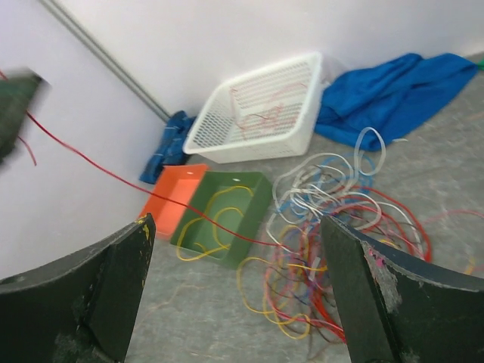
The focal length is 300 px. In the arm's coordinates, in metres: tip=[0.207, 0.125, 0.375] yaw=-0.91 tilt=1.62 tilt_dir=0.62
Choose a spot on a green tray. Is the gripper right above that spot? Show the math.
Green tray: at (252, 206)
Going straight down, the gripper lands at: (401, 362)
Offset right in the picture ≈ -0.167 m
Offset up in the picture ≈ 0.289 m
Picture right, in the arm's axes = (cos(yaw), sin(yaw)) = (cos(-0.91), sin(-0.91)) = (0.614, -0.790)
Picture up, in the arm's axes = (-sin(yaw), cos(yaw)) = (0.790, 0.614)
Move = offset right × picture right + offset up × picture up = -0.167 × (0.614, -0.790) + 0.289 × (0.790, 0.614) = (0.126, 0.309) m
Goal = tip + move = (0.207, 0.125) + (0.126, 0.309) = (0.333, 0.434) m
Distance to move = √(0.126² + 0.309²) = 0.334 m
Lined up (within 0.02 m)? 0.334 ≥ 0.02, so no
